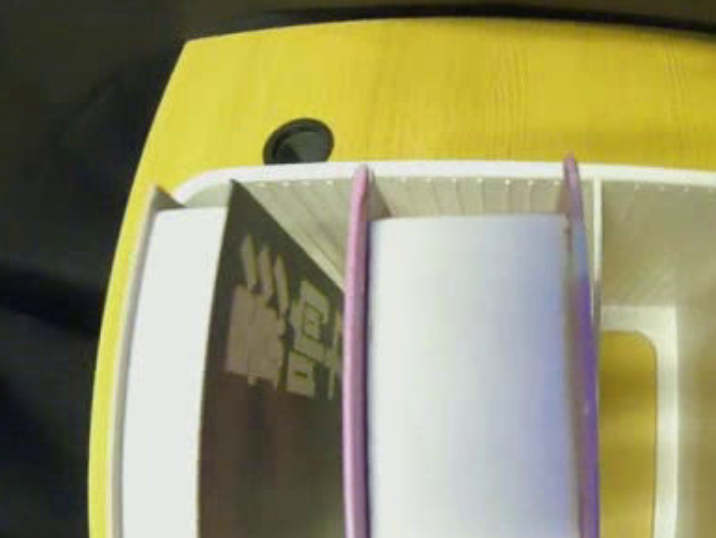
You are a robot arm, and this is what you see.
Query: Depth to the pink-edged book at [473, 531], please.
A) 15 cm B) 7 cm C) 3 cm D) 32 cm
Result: B)
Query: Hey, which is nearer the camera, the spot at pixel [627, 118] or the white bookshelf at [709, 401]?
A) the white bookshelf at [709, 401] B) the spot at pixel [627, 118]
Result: A)
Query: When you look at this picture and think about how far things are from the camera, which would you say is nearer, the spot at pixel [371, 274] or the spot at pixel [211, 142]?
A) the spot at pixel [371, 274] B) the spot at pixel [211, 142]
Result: A)
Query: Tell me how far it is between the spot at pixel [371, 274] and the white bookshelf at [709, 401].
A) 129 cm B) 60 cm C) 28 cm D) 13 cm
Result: C)
